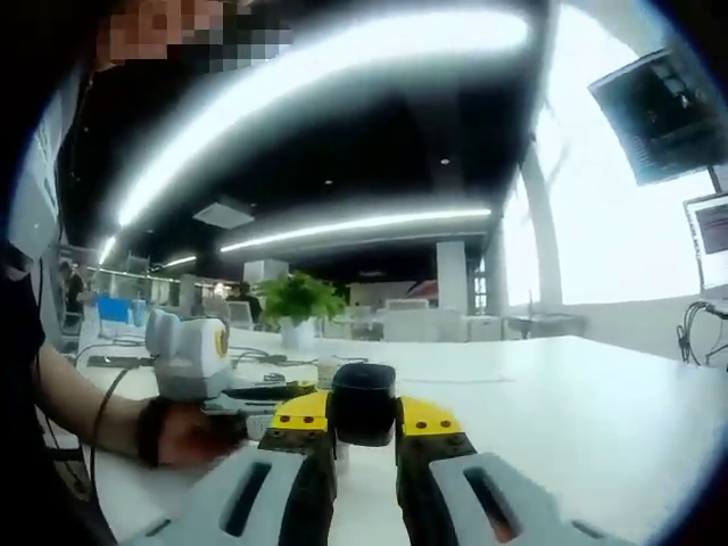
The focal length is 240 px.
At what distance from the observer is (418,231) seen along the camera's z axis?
15.332 ft

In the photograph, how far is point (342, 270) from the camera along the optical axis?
5290mm

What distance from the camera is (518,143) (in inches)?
86.38

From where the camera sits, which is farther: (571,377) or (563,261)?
(563,261)

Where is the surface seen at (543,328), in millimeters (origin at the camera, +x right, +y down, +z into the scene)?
(1186, 330, 1375)

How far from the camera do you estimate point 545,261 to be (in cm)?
207.9

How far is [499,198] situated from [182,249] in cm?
669.0

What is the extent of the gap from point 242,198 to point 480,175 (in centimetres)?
356.9

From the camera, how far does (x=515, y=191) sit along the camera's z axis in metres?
2.918

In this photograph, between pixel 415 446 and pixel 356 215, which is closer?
pixel 415 446

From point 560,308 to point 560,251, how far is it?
0.516m

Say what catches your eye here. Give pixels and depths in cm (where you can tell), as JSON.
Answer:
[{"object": "cap", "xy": [362, 405], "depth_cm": 9.6}, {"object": "counter", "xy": [593, 410]}]

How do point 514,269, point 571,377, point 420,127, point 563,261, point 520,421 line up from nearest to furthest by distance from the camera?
1. point 520,421
2. point 571,377
3. point 563,261
4. point 420,127
5. point 514,269

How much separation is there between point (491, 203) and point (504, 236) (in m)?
0.626

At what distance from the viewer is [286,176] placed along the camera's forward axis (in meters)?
2.873

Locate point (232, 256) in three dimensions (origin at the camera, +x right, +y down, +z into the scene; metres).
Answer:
(-3.077, -0.539, 4.559)

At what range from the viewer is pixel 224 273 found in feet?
14.731

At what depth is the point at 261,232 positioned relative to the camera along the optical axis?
4.355m
